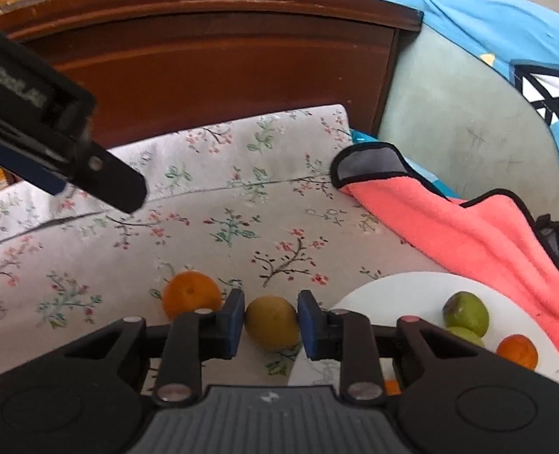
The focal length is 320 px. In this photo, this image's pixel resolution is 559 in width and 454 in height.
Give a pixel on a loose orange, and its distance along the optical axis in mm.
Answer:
(191, 294), 164 mm

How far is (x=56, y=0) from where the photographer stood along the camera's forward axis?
0.148m

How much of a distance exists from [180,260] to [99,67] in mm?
174

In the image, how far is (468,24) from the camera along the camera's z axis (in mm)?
253

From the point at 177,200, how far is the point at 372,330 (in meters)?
0.213

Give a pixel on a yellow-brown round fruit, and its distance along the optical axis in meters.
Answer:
(272,322), 0.131 meters

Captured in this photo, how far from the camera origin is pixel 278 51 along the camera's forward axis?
0.926ft

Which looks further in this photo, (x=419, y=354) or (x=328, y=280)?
(x=328, y=280)

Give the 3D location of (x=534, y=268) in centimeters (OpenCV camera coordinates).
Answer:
(20.5, 3.4, 19.9)

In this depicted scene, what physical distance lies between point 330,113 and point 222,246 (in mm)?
203

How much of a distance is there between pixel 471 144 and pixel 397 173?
0.466ft

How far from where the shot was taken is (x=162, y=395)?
5.5 cm

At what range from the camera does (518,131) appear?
9.74 inches

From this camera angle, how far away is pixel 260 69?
287mm

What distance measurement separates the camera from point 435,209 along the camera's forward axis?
9.29 inches

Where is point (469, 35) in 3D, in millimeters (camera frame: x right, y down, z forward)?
(206, -203, 258)

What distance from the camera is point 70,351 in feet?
0.210

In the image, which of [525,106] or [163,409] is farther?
[525,106]

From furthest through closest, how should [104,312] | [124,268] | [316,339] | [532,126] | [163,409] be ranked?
[532,126] → [124,268] → [104,312] → [316,339] → [163,409]

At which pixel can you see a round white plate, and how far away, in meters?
(387, 294), 0.195 meters
